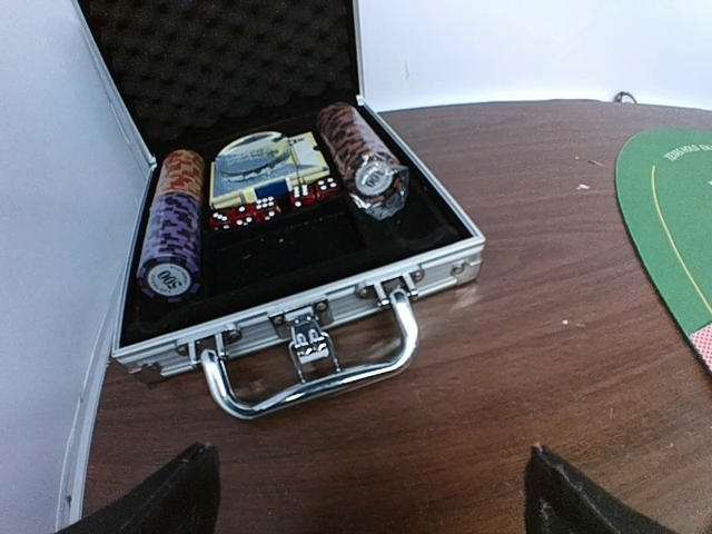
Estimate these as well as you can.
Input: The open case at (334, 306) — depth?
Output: The camera is 18.3 centimeters from the open case at (334, 306).
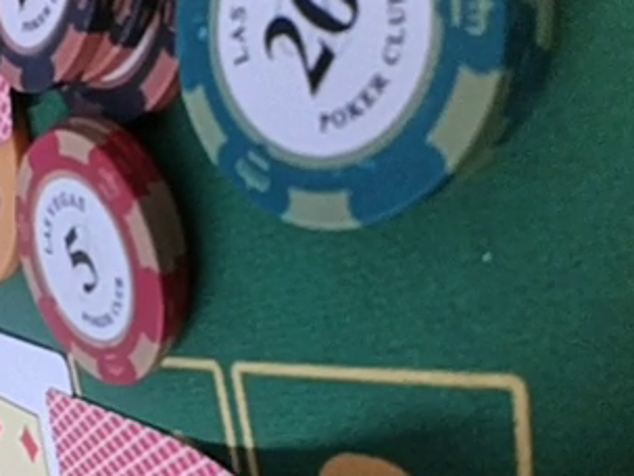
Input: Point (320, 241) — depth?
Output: The camera is 8.2 centimeters from point (320, 241).
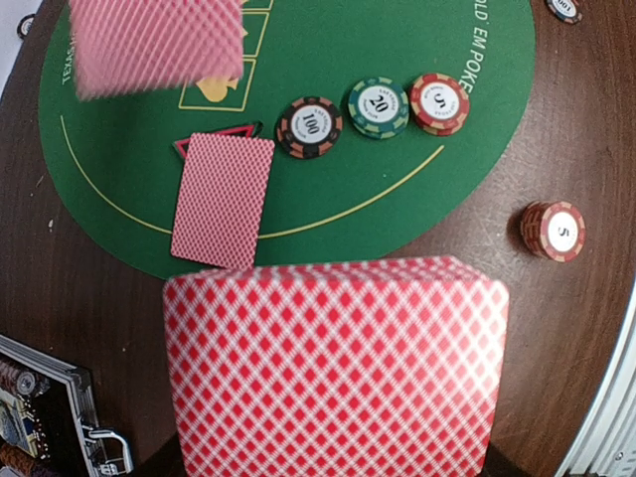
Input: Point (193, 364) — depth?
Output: The camera is 5.5 centimeters from point (193, 364).
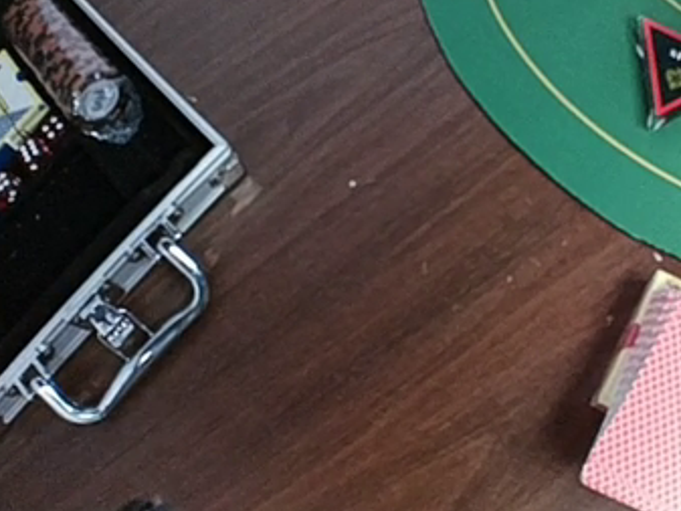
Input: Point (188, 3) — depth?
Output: The camera is 40.0 centimeters from point (188, 3).
